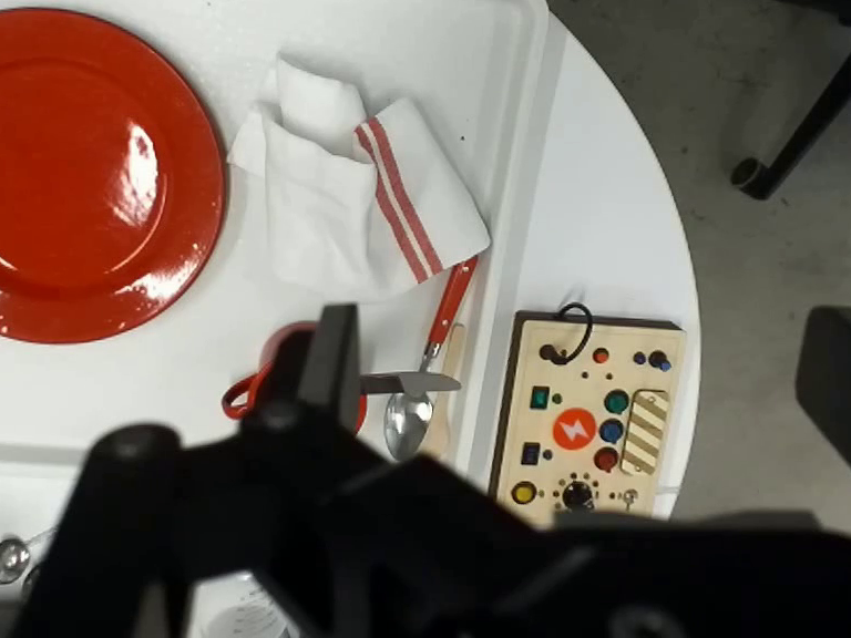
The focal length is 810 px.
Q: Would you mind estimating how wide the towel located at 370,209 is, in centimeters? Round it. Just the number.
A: 14
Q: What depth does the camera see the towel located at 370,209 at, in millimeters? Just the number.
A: 599
